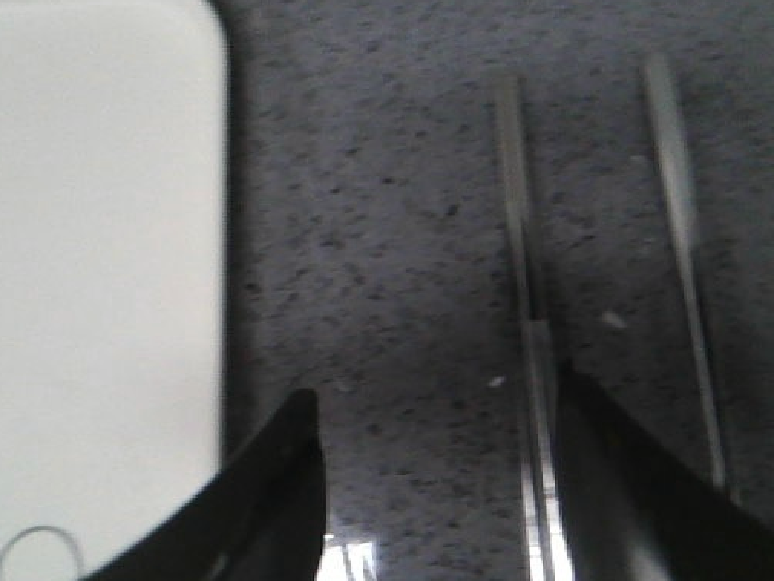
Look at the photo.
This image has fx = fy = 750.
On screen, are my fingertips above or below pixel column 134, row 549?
above
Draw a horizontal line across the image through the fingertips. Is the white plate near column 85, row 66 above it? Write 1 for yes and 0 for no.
1
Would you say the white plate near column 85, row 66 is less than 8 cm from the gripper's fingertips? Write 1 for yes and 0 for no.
0
